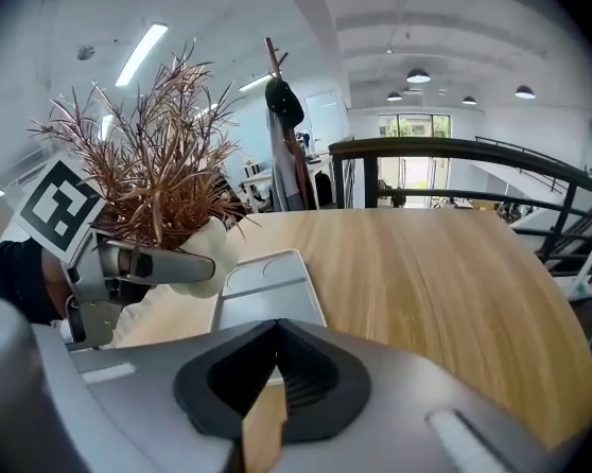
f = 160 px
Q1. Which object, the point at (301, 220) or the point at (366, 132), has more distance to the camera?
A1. the point at (366, 132)

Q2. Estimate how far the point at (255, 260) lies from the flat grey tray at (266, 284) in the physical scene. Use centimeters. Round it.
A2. 11 cm

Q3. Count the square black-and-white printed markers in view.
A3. One

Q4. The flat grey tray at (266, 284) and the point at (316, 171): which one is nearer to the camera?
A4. the flat grey tray at (266, 284)

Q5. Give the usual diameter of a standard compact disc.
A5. 12 centimetres

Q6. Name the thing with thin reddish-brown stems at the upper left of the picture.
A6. A dried or artificial plant

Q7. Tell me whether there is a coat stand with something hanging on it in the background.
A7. Yes, a coat stand with a dark hat or bag and clothing on it is in the background.

